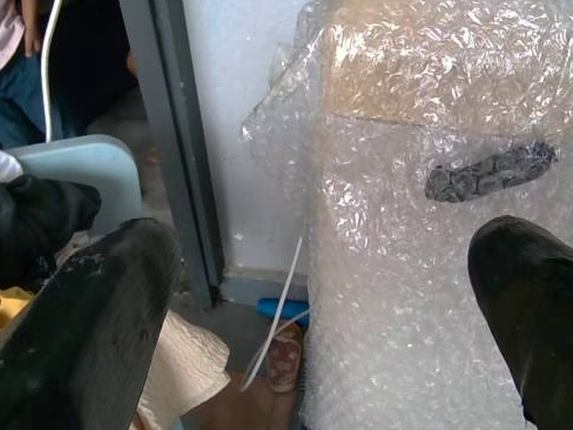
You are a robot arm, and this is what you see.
Prompt: How far away does pixel [402, 79] sit from the point where this was shot? Roughly is fine. Reply in plain English.
Response: Somewhere near 21cm.

Prompt: How far back from the lens is pixel [157, 85]? Roughly is fine. Reply in plain English.
Response: Around 83cm.

Prompt: Depth estimate for pixel [489, 402], please. Roughly is fine. Reply in plain English.
Response: It's about 27cm away.

